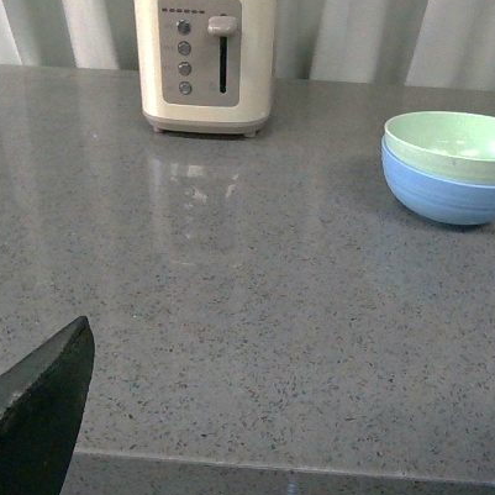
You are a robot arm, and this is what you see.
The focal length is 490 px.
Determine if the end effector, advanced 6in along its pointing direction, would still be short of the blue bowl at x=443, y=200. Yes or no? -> yes
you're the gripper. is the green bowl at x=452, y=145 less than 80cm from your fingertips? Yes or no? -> yes
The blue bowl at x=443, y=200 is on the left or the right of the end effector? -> right
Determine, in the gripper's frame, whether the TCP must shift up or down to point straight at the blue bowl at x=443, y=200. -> down
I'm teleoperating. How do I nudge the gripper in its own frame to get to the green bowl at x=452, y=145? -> 7.4in to the right, 3.7in down, 14.6in forward
